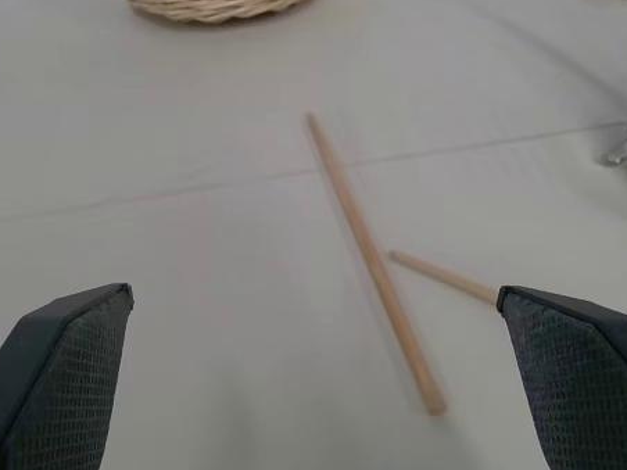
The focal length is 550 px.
Estimate how far from the lens point [214, 183] is.
[A] 19 cm
[B] 32 cm
[B] 32 cm
Less than 20 cm between the lens and point [529, 375]?
[A] Yes
[B] No
[A] Yes
Point [33, 212] — depth?
[A] 31 cm
[B] 14 cm
[C] 67 cm
[A] 31 cm
Which is at less depth: point [71, 441] or point [54, 204]?
[A] point [54, 204]
[B] point [71, 441]
[B] point [71, 441]
Judging from the image, how far is point [529, 375] from point [33, 212]?
[A] 45 cm
[B] 30 cm
[B] 30 cm
Tell me if point [365, 139] is nearer to the camera than 10 cm.
[A] Yes
[B] No
[B] No
From this vantage point, how far off is point [96, 398]?
[A] 8 cm
[B] 12 cm
[A] 8 cm
